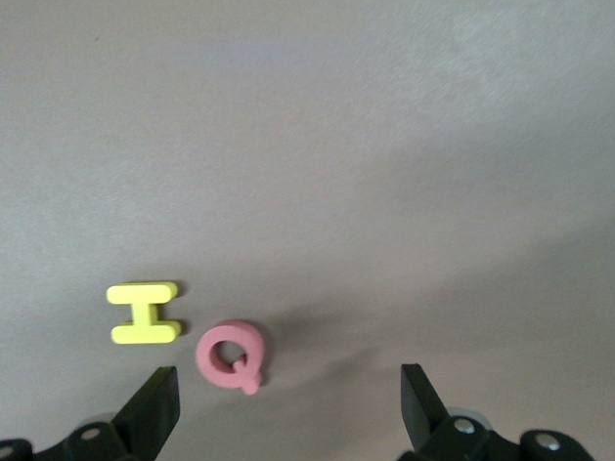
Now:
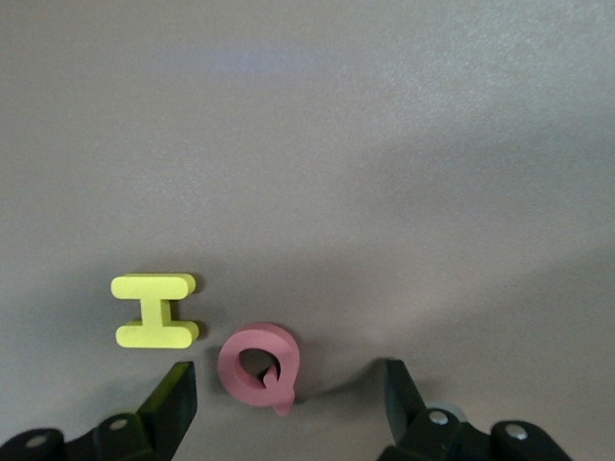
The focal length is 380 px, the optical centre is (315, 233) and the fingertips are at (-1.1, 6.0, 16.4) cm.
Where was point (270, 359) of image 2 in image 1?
[239, 349]
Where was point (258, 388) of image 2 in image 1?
[229, 372]
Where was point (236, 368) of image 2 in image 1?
[210, 357]
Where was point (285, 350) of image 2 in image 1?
[252, 341]
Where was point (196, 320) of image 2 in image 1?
[179, 319]
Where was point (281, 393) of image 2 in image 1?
[248, 376]
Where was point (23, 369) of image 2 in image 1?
[32, 366]
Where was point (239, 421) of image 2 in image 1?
[213, 399]
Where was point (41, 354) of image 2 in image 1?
[47, 353]
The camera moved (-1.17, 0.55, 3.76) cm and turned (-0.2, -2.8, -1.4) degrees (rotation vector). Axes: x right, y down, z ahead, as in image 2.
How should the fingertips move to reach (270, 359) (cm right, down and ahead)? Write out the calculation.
In image 1: (239, 349)
Lens distortion: small
Corrected for the turn = (239, 349) rotated by (0.2, 2.8, 1.4) degrees = (255, 345)
Shift in x = 255 - 270 = -15 px
Pixels from centre = 255 - 315 = -60 px
Depth = (focal length * move right - pixels from centre * move ahead) / shift = (380 * (-1.17) - (-60) * 3.76) / (-15) = (-444.6 - (-225.6)) / (-15) = -219 / (-15) = 14.6 cm
Right of the camera = (x - centre x) * depth / focal length = (270 - 315) * 14.6 / 380 = -1.7 cm
Down from the camera = (y - centre y) * depth / focal length = (359 - 233) * 14.6 / 380 = 4.8 cm
Offset = (right, down, depth) - fingertips = (-1.7, 4.8, 14.6) - (-1.1, 6.0, 16.4) = (-0.6, -1.2, -1.8) cm
Is that point where the fingertips would close? maybe
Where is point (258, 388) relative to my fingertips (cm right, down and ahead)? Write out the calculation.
In image 1: (229, 372)
Lens distortion: small
Corrected for the turn = (229, 372) rotated by (0.2, 2.8, 1.4) degrees = (245, 367)
Shift in y = 367 - 388 = -21 px
Pixels from centre = 367 - 233 = 134 px
Depth = (focal length * move down - pixels from centre * move ahead) / shift = (380 * 0.55 - 134 * 3.76) / (-21) = (209 - 503.84) / (-21) = -294.84 / (-21) = 14.0 cm
Right of the camera = (x - centre x) * depth / focal length = (258 - 315) * 14.0 / 380 = -2.1 cm
Down from the camera = (y - centre y) * depth / focal length = (388 - 233) * 14.0 / 380 = 5.7 cm
Offset = (right, down, depth) - fingertips = (-2.1, 5.7, 14.0) - (-1.1, 6.0, 16.4) = (-1.0, -0.3, -2.4) cm
Is that point where the fingertips would close? yes
